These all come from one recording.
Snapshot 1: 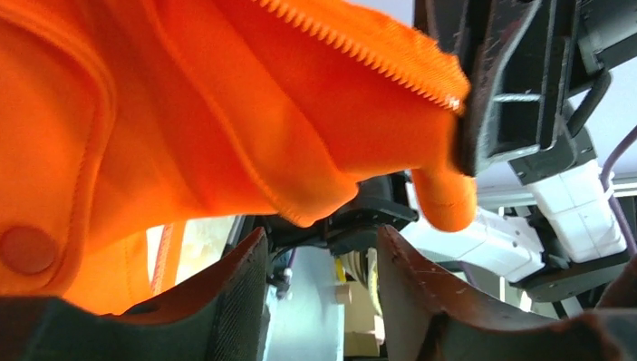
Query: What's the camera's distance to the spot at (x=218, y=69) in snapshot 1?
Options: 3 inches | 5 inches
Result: 5 inches
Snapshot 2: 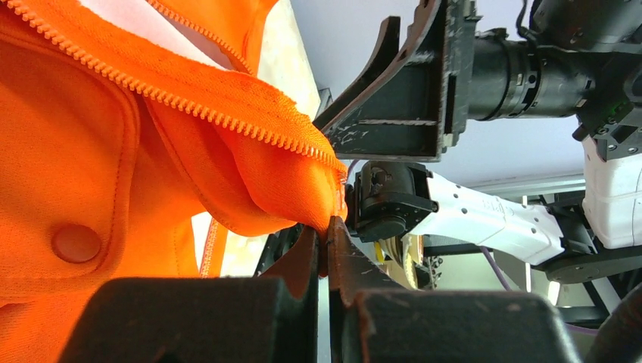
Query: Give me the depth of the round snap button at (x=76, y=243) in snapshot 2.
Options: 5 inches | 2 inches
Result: 5 inches
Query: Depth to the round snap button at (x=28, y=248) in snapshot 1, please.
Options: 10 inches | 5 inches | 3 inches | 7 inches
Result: 5 inches
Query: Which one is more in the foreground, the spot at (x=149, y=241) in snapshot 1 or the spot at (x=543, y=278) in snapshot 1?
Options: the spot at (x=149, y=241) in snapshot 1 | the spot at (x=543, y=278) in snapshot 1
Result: the spot at (x=149, y=241) in snapshot 1
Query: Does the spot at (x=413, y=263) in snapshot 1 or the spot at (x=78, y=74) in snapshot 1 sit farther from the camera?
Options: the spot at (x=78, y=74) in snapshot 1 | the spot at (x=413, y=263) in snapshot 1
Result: the spot at (x=78, y=74) in snapshot 1
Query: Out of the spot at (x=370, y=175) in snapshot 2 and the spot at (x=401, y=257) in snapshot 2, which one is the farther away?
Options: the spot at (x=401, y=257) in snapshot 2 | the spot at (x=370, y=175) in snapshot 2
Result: the spot at (x=401, y=257) in snapshot 2
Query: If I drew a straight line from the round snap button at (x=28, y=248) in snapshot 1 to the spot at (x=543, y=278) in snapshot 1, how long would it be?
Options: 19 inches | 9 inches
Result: 19 inches
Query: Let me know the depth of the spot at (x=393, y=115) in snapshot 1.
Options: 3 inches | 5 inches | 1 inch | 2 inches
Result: 5 inches
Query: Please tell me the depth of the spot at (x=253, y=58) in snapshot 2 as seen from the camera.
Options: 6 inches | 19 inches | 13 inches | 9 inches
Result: 13 inches
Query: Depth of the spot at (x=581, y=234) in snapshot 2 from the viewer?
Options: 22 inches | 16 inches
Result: 16 inches
